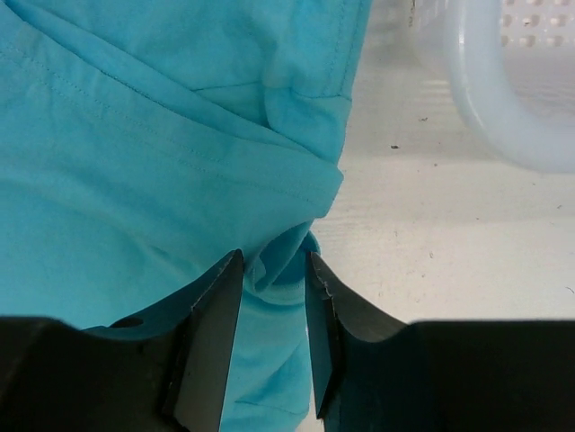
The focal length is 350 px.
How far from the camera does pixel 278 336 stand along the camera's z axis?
19.2 cm

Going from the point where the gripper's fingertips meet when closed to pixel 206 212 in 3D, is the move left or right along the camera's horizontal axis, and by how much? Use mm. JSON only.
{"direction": "left", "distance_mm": 34}

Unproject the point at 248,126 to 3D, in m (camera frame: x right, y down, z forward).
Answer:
(-0.019, -0.045, 0.168)

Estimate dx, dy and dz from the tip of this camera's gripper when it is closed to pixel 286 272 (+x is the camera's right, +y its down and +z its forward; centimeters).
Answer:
(0.5, 0.9, 3.2)

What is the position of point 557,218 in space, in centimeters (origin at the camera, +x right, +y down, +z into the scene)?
(17.4, -0.2, 22.4)

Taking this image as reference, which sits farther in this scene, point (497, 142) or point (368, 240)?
point (368, 240)

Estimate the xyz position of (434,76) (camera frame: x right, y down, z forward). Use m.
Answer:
(0.079, -0.078, 0.188)

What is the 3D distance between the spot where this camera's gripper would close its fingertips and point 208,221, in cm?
4.5

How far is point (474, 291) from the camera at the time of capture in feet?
0.769

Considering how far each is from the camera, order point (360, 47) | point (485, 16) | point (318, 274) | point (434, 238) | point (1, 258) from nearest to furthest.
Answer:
1. point (485, 16)
2. point (318, 274)
3. point (360, 47)
4. point (1, 258)
5. point (434, 238)

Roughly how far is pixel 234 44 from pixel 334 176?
0.077 meters

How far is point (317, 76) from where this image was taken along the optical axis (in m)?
0.156

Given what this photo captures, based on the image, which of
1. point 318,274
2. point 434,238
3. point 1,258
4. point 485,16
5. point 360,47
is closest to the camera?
point 485,16

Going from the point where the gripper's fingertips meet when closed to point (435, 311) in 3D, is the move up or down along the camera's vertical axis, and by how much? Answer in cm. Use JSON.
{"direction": "down", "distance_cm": 4.4}

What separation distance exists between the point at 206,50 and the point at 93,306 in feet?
0.483

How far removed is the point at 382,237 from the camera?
0.214 meters

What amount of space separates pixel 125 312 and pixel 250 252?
3.29 inches

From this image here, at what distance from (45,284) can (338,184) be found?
0.165 metres

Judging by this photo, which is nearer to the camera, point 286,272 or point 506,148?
point 506,148

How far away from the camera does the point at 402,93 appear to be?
18.9 centimetres

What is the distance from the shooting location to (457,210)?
0.214 m

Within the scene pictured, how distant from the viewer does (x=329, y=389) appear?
0.262ft

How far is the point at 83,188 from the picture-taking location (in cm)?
16.9

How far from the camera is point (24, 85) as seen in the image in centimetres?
15.7

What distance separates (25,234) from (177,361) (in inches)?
6.39

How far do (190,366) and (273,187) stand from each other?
0.348 feet
